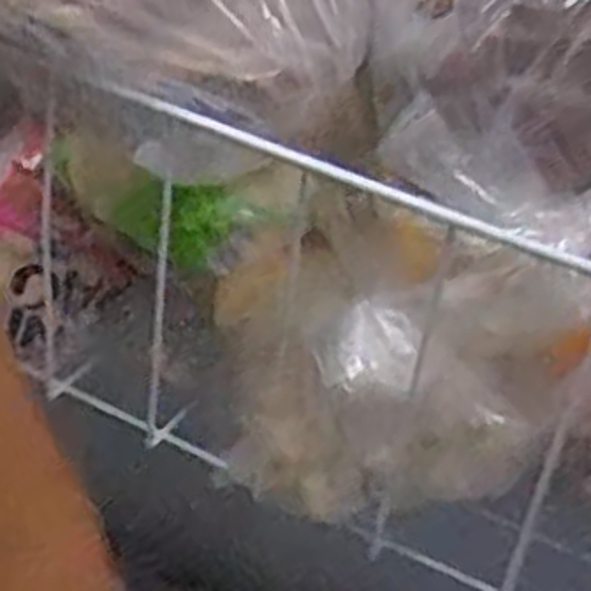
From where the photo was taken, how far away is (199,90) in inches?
16.43

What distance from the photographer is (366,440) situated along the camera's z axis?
470 mm

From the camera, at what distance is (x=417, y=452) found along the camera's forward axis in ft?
1.521

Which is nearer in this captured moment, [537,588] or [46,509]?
[537,588]

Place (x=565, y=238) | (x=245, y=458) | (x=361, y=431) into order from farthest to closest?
(x=245, y=458)
(x=361, y=431)
(x=565, y=238)

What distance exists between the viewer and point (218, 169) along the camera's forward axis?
462 mm

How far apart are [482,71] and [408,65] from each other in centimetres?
3.7

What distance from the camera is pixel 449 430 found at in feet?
1.489

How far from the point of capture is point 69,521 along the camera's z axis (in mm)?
566

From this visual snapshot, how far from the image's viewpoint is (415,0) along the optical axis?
461mm

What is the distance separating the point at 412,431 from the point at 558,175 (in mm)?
118

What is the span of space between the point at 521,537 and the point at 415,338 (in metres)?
0.095

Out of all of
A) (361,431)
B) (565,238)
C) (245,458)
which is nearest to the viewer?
(565,238)

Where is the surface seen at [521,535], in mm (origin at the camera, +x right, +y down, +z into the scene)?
(92, 98, 469)

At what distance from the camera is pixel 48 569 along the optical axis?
568mm

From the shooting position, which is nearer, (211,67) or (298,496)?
(211,67)

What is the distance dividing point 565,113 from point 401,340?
109mm

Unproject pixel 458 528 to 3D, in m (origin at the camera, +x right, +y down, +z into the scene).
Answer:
(0.067, 0.096, 0.476)

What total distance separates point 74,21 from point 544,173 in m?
0.190

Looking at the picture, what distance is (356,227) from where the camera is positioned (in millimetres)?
470

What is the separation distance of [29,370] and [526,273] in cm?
26.1

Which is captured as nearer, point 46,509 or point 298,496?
point 298,496

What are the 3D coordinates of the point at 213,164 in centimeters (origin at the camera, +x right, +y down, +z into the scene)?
(-3.4, -5.4, 45.9)
